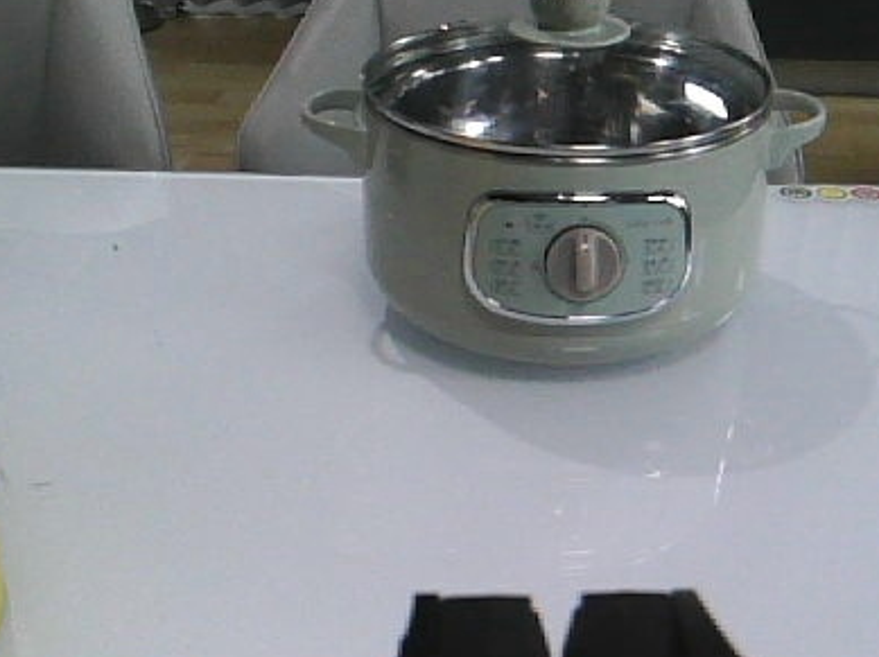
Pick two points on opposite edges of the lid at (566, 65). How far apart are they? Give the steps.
Real size ≈ 23.4 cm
Edge pixels: (367, 65), (760, 65)
Apparent size = 760 − 367 = 393 px
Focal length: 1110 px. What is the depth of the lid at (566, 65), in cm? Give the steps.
Distance = focal length × real size / apparent size = 1110 × 23.4 / 393 = 66.1 cm
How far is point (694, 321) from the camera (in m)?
0.631
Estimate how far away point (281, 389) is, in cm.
62.3
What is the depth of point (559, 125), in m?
0.591
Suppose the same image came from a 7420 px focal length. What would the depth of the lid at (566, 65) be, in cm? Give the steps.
Distance = focal length × real size / apparent size = 7420 × 23.4 / 393 = 441.8 cm
